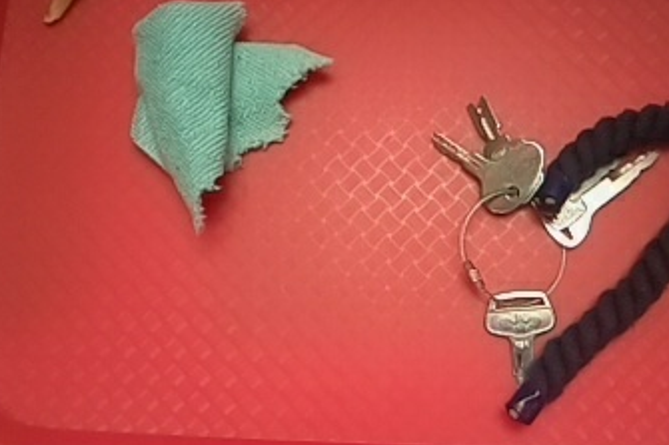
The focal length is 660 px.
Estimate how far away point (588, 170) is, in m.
0.290
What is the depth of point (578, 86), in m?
0.298
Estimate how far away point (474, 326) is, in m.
0.290
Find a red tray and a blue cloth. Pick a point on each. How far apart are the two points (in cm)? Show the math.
Red tray: pixel (362, 400), depth ≈ 28.9 cm
Blue cloth: pixel (208, 100), depth ≈ 27.8 cm
Offset in the image plane ≈ 14.4 cm
Depth offset = 28.9 - 27.8 = 1.1 cm
Straight-line distance = √(offset in the image plane² + depth offset²) = √(14.4² + 1.1²) = 14.4 cm
